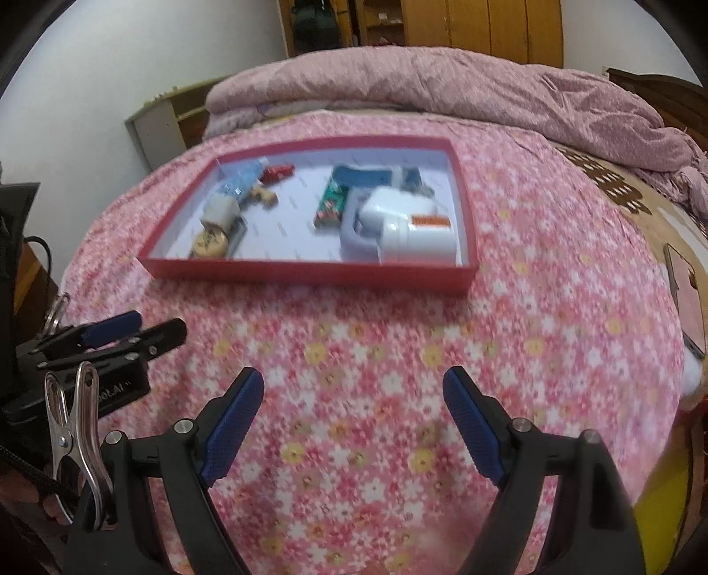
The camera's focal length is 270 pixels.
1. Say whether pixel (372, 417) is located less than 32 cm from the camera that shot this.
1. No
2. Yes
2
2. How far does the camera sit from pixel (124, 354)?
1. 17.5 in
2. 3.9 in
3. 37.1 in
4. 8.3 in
2
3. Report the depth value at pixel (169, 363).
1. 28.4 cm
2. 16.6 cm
2
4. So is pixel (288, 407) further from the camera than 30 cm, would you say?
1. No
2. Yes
1
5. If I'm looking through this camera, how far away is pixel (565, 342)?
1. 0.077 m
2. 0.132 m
2
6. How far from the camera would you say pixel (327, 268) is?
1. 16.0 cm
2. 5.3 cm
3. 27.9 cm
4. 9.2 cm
1
